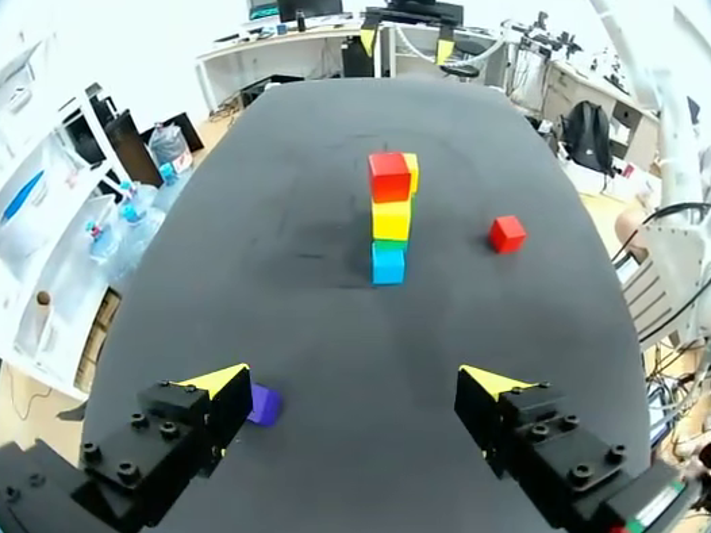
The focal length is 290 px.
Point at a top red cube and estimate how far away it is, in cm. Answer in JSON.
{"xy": [388, 171], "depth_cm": 21.0}
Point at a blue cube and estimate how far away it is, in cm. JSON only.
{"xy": [388, 260], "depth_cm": 27.0}
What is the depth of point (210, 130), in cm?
217.8
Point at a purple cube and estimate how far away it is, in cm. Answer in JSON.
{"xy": [265, 401], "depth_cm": 19.9}
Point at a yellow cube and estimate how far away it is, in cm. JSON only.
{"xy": [391, 218], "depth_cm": 22.8}
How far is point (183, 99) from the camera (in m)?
2.004
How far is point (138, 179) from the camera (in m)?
1.341
